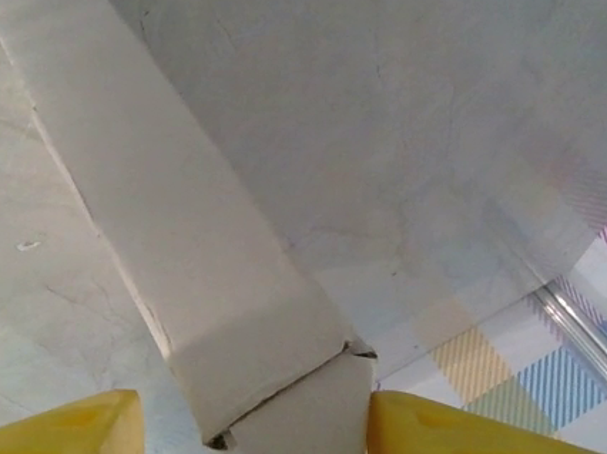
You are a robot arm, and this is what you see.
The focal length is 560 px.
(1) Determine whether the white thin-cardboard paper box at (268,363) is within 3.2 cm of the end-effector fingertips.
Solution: yes
